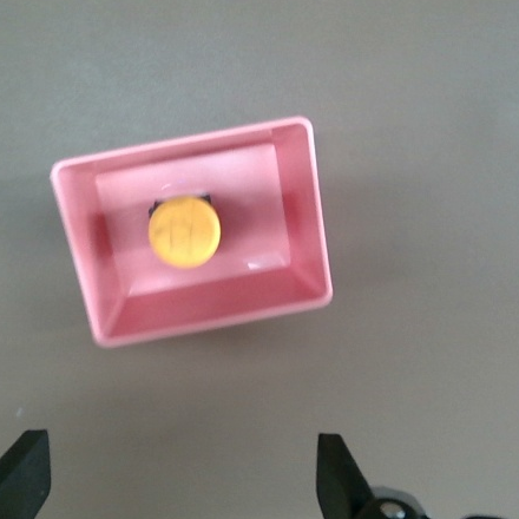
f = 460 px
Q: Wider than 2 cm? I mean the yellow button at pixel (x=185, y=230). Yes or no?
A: yes
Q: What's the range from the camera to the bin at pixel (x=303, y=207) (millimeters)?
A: The bin at pixel (x=303, y=207) sits about 286 mm away.
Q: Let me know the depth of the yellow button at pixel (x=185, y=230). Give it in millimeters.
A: The yellow button at pixel (x=185, y=230) sits about 247 mm away.
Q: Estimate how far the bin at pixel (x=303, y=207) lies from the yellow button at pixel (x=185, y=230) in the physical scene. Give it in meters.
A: They're about 0.084 m apart.
